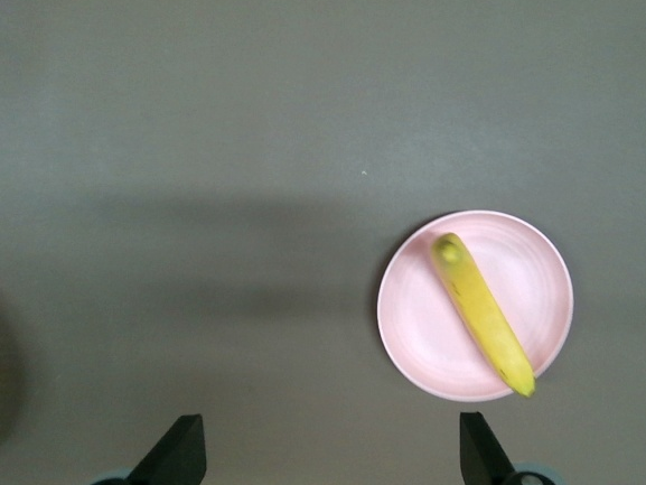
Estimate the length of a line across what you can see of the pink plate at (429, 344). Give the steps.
True span ≈ 19.9 cm
Edges: (390, 357), (558, 252)
Span in pixels = √((558 - 390)² + (357 - 252)²) = 198 px
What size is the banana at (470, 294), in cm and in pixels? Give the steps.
True span ≈ 17.5 cm
Edges: (439, 238), (527, 396)
Span in pixels = √((527 - 439)² + (396 - 238)²) = 181 px
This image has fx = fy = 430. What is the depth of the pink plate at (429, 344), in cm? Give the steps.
Depth = focal length · true span / span in pixels = 430 · 19.9 / 198 = 43.2 cm
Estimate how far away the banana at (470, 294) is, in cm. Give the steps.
Depth = focal length · true span / span in pixels = 430 · 17.5 / 181 = 41.6 cm
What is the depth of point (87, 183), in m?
0.43
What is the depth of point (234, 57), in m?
0.41
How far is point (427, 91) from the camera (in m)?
0.42
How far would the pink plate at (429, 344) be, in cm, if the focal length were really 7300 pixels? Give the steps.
Depth = focal length · true span / span in pixels = 7300 · 19.9 / 198 = 733.7 cm
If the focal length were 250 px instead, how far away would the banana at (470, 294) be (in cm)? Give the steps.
Depth = focal length · true span / span in pixels = 250 · 17.5 / 181 = 24.2 cm
